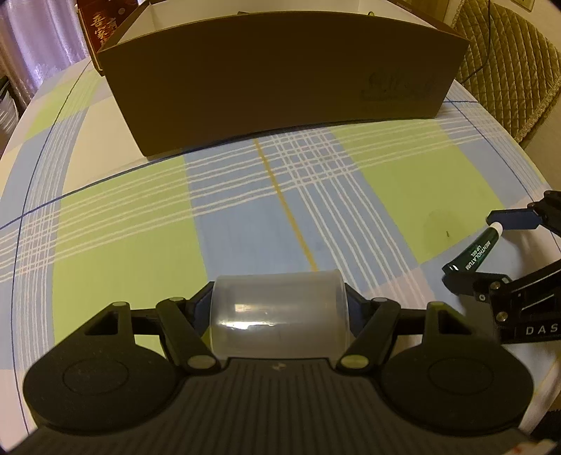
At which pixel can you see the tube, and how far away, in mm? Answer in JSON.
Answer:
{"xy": [475, 252], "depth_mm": 166}

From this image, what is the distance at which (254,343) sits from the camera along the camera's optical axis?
0.12 meters

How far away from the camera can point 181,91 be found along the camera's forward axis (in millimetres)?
175

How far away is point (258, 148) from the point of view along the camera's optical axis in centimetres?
23.6

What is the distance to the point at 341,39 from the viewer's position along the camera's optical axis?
0.16 metres

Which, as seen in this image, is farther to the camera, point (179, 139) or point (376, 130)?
point (376, 130)

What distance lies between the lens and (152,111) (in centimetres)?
18.3

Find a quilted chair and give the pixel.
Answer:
[508,63]

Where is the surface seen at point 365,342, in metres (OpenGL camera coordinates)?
(0.026, -0.036, -0.070)

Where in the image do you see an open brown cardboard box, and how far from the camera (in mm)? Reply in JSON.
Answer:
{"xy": [281, 81], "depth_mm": 192}

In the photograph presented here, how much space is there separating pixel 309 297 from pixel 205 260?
0.281 ft

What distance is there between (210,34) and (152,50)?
0.04 metres

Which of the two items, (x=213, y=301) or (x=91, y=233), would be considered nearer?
(x=213, y=301)

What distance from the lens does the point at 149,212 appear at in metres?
0.20

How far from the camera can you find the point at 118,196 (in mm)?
208

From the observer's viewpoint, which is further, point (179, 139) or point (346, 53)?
point (179, 139)

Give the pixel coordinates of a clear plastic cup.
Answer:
(279, 315)

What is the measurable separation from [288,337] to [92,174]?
0.818 feet

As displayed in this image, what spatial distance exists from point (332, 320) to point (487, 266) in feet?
0.54

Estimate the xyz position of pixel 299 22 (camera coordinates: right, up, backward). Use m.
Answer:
(0.015, 0.145, -0.147)

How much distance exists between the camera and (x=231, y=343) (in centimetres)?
12.0
